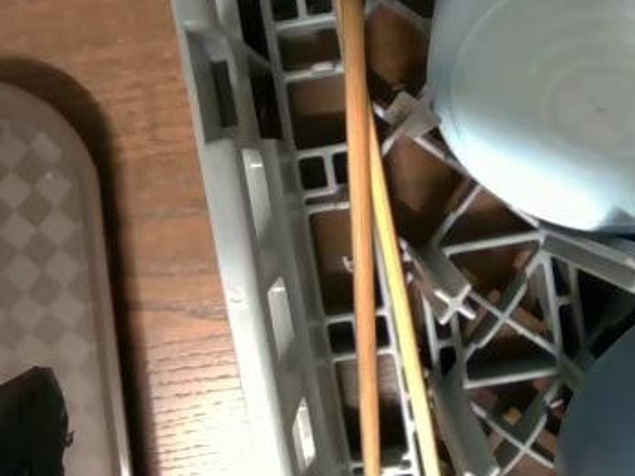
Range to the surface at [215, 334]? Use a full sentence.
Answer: Seen from the camera, the surface at [215, 334] lies at a depth of 0.263 metres.
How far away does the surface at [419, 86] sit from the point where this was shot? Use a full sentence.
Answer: From the viewpoint of this photo, the surface at [419, 86] is 0.243 metres away.
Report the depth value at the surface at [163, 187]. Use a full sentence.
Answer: Along the camera's viewing axis, the surface at [163, 187] is 0.257 metres out.
